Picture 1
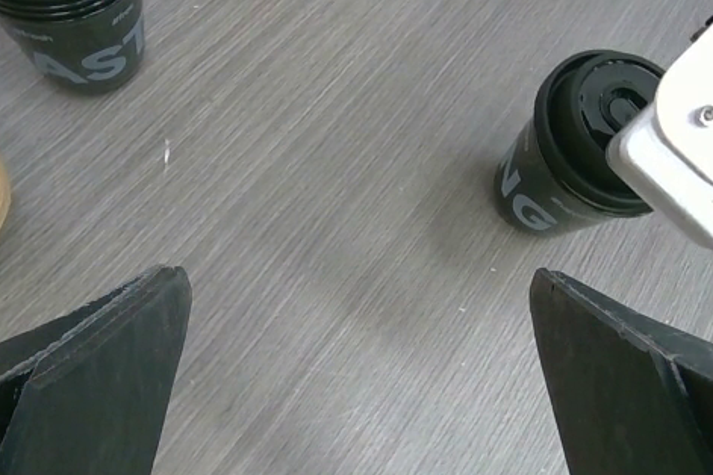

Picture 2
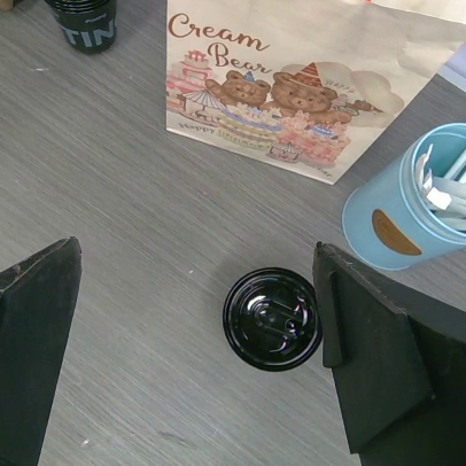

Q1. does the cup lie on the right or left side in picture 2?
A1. right

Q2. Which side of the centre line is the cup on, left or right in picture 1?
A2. right

